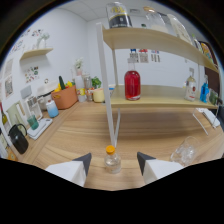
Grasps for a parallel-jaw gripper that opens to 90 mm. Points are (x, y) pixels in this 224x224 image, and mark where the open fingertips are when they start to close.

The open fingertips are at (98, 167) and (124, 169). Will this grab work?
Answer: No

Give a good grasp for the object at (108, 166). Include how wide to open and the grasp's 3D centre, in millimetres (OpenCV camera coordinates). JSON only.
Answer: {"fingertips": [[100, 158], [124, 158]], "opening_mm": 52, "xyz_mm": [0, 99, 170]}

